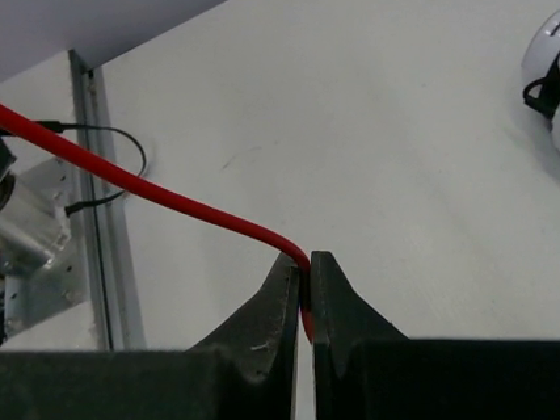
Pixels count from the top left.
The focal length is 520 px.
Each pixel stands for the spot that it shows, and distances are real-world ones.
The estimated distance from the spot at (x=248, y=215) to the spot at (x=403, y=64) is 21 centimetres.
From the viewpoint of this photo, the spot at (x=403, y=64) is 50 centimetres away.
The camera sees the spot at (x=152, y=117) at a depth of 59 centimetres.
